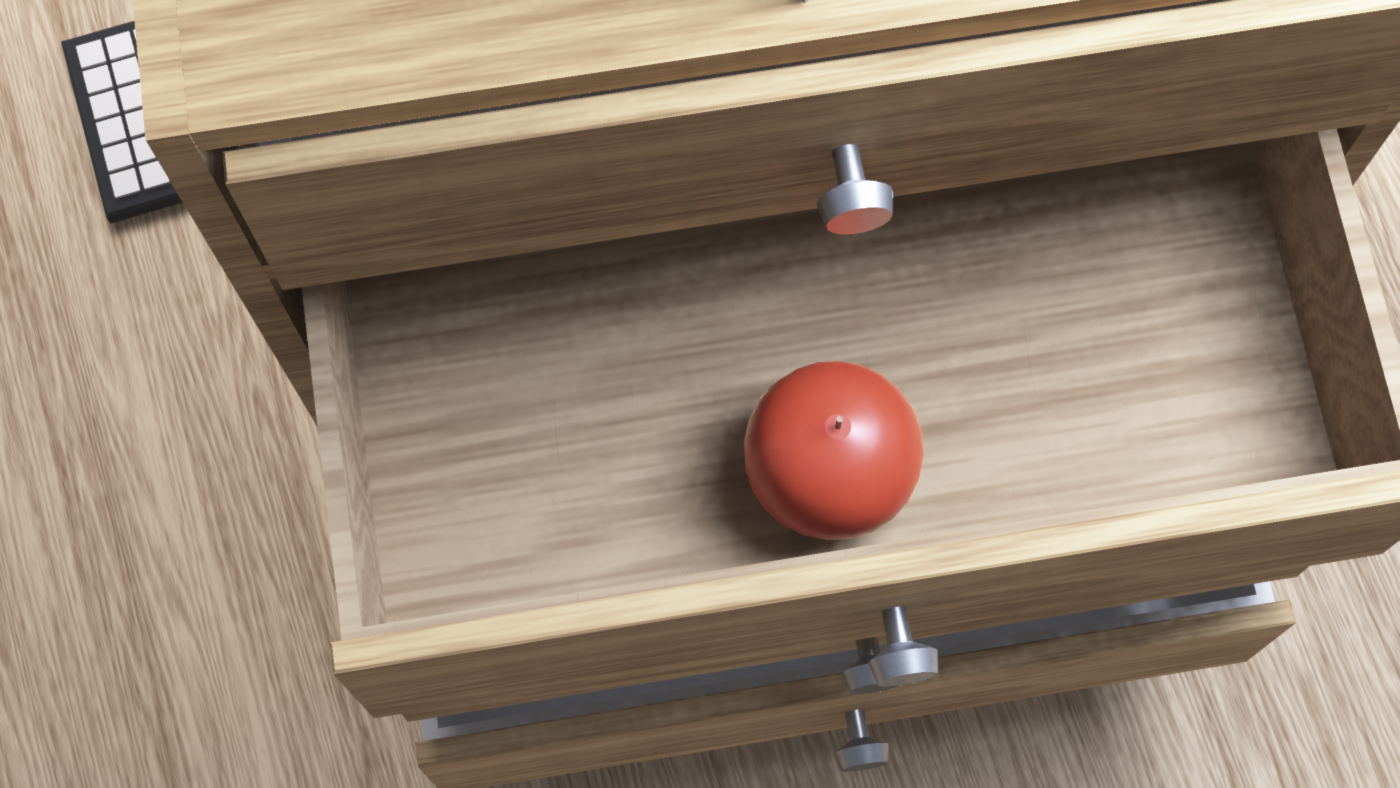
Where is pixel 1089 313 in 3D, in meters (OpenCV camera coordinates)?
(0.171, -0.035, 0.935)

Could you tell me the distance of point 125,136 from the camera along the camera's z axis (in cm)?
135.8

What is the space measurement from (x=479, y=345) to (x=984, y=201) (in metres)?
0.233

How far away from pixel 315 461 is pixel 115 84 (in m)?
0.286

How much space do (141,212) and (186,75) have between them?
0.671 m

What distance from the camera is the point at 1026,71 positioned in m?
0.735

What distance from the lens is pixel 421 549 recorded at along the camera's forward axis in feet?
2.964

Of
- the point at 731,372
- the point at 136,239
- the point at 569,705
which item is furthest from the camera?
the point at 136,239

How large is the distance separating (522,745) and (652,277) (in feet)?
0.790

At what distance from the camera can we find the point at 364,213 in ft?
2.484

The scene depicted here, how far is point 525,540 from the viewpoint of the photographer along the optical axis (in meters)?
0.904

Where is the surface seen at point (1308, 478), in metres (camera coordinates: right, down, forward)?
(0.236, 0.033, 0.827)

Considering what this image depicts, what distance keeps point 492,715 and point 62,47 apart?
562 mm

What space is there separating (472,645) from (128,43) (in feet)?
2.391

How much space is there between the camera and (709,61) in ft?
2.345

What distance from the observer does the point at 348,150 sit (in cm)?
71.8

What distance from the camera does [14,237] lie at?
4.446 ft

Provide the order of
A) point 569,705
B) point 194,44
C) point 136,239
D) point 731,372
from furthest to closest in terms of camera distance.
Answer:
1. point 136,239
2. point 569,705
3. point 731,372
4. point 194,44

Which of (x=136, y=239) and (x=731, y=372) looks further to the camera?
(x=136, y=239)

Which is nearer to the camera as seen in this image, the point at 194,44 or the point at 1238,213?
the point at 194,44

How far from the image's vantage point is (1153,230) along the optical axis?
3.105 feet

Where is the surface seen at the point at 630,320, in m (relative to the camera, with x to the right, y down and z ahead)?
(-0.030, -0.032, 0.934)
